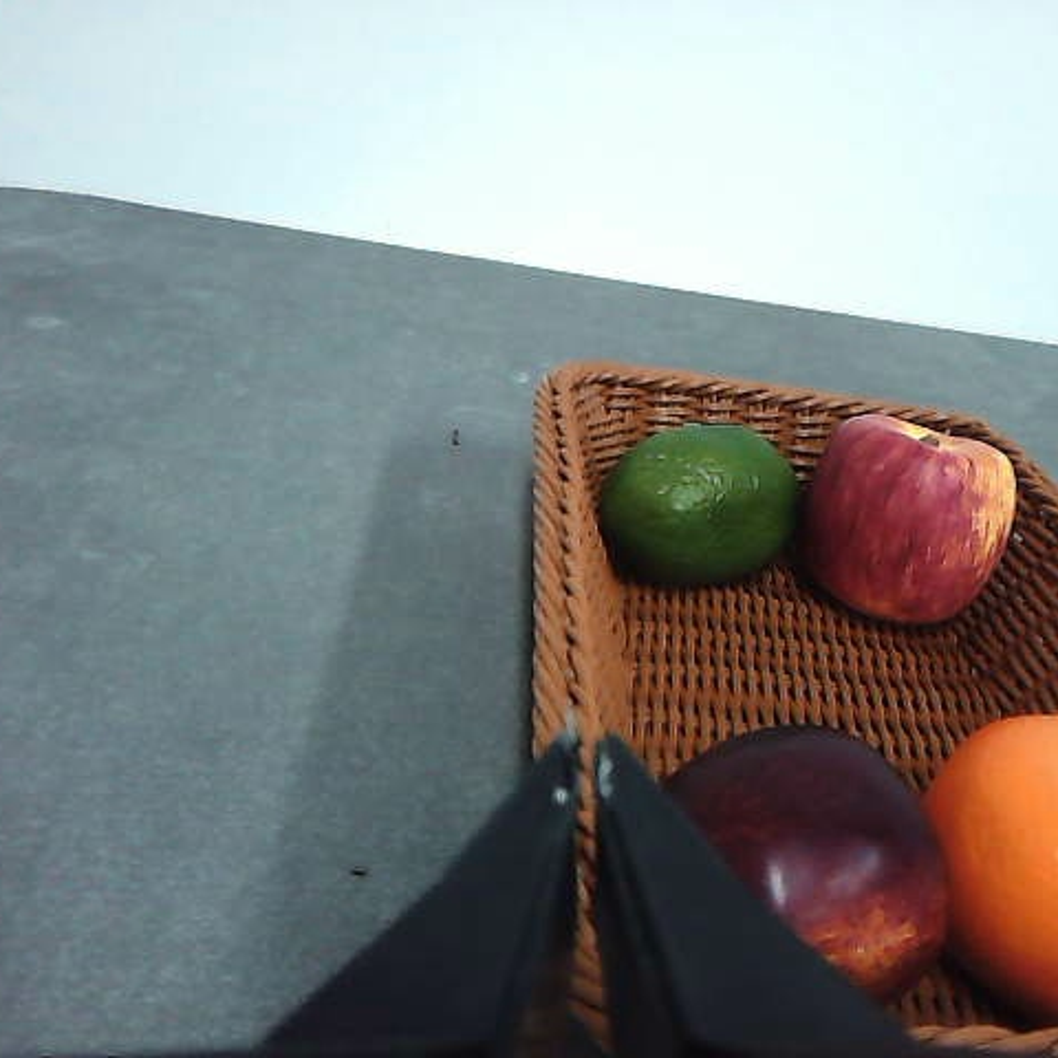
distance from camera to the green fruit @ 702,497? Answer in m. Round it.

0.34 meters, roughly.

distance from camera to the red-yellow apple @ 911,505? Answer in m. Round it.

0.34 meters, roughly.

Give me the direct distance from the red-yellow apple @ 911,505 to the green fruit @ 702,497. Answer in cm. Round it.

Approximately 7 centimeters.

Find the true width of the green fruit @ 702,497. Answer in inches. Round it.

Maybe 3 inches.

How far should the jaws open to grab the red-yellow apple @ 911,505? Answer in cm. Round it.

Something like 7 centimeters.

